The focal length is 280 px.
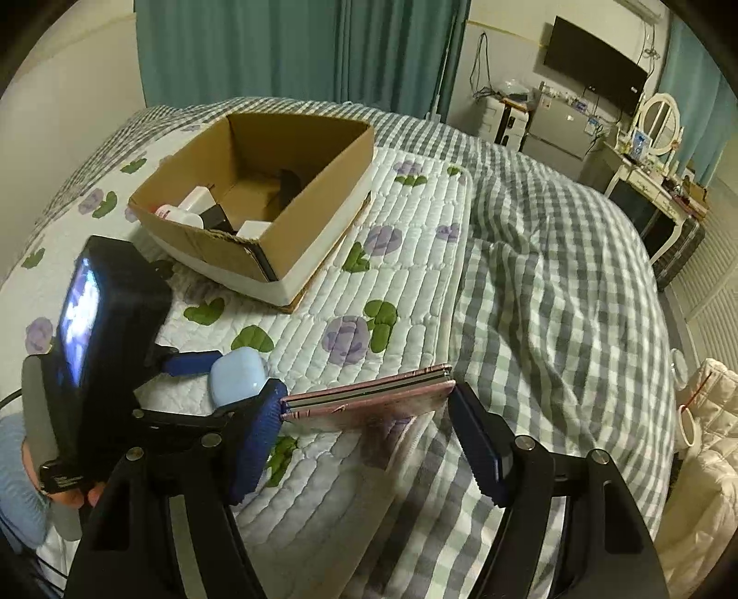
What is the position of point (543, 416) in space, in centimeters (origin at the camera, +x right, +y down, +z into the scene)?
(10.0, 6.2, 13.3)

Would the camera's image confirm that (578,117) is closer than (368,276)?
No

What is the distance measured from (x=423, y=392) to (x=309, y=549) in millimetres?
91

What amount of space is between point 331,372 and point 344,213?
0.501 feet

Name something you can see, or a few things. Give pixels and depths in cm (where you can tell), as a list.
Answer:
- grey checked blanket (554, 299): 17.6 cm
- open cardboard box (318, 216): 22.7 cm
- flat pink mirror-like compact (369, 399)

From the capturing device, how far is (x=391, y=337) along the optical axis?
0.215m

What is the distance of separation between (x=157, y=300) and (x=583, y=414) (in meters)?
0.220

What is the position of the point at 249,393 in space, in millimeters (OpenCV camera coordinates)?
(-91, 64, 197)

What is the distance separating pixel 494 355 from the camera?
6.83 inches

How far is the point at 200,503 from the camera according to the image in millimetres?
44

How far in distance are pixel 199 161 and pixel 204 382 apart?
0.908ft

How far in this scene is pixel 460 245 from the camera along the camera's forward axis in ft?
0.880

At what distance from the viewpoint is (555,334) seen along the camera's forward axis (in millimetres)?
164

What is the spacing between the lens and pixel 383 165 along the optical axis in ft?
1.248

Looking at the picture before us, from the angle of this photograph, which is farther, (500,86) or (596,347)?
(500,86)

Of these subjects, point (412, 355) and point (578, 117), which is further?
point (578, 117)

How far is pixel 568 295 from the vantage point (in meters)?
0.179

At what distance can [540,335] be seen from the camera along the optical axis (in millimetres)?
165
